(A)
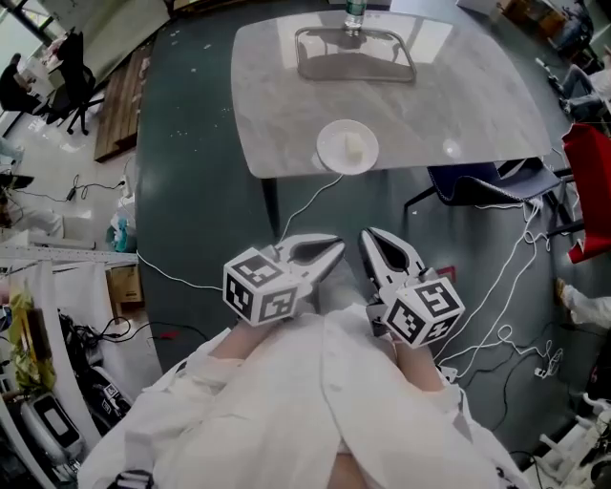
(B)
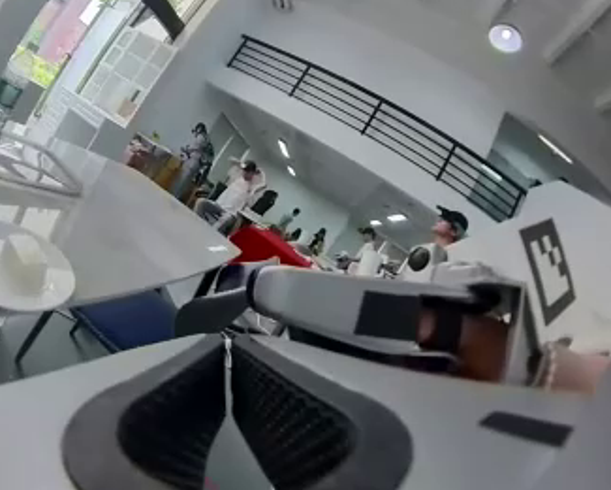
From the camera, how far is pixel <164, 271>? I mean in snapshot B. 0.49 m.
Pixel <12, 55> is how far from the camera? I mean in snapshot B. 0.84 m.
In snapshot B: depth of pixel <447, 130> 4.78 m.
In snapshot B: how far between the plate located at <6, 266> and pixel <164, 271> 0.30 m.
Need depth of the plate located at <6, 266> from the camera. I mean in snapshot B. 0.19 m.
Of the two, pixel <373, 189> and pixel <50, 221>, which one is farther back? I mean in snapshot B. Pixel <373, 189>.
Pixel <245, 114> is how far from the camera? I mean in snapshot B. 5.89 m.
